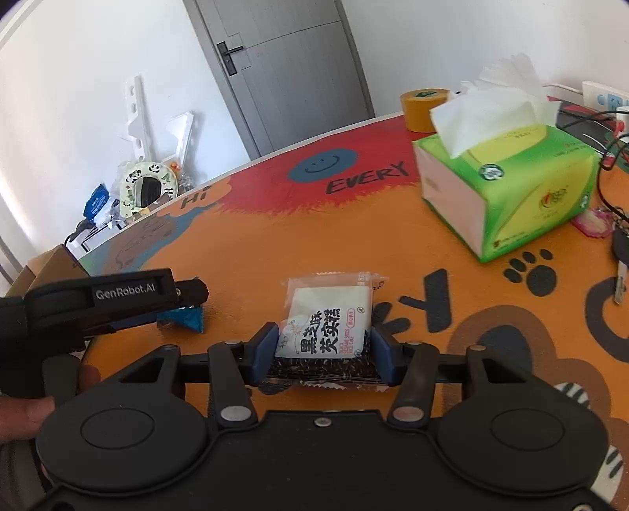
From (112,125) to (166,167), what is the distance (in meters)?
0.627

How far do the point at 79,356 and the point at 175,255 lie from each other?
0.172m

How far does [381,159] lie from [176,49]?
1.727 meters

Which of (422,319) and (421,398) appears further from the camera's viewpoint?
(422,319)

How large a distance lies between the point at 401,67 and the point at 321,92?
0.677 metres

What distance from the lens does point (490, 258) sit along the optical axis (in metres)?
0.175

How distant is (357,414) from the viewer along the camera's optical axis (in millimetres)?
57

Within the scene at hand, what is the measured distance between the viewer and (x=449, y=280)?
18.2 cm

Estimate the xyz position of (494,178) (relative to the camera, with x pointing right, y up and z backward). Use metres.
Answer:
(0.100, 0.047, -0.146)

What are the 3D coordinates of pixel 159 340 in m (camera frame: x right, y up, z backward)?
(-0.144, -0.071, -0.222)

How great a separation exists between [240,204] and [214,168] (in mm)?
1629

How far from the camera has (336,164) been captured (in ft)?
1.195

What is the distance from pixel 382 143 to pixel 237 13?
64.05 inches

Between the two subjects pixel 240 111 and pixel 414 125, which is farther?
pixel 240 111

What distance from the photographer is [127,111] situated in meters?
1.352

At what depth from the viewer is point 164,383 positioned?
0.065m

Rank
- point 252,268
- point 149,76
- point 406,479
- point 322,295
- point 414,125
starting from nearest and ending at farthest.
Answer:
point 406,479 < point 322,295 < point 252,268 < point 414,125 < point 149,76

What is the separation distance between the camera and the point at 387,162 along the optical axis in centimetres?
32.7

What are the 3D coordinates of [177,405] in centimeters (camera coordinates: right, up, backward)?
(-3.3, -3.3, -5.5)

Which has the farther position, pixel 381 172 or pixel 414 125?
pixel 414 125

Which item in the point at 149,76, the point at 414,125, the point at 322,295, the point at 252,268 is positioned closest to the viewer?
the point at 322,295

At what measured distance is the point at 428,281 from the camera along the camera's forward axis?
187 mm

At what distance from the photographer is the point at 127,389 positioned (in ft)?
0.185
